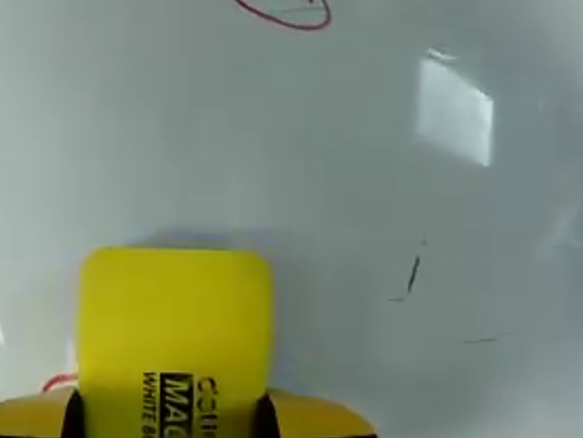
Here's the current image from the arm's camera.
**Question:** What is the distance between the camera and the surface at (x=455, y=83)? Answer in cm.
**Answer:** 17.6 cm

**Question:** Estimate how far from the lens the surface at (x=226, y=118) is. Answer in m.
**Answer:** 0.143 m

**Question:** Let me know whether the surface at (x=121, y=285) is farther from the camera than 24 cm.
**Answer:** no

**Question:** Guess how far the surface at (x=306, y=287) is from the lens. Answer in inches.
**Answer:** 5.7 in

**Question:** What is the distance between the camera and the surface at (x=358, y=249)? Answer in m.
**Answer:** 0.152 m

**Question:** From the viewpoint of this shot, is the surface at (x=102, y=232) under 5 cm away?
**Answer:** no

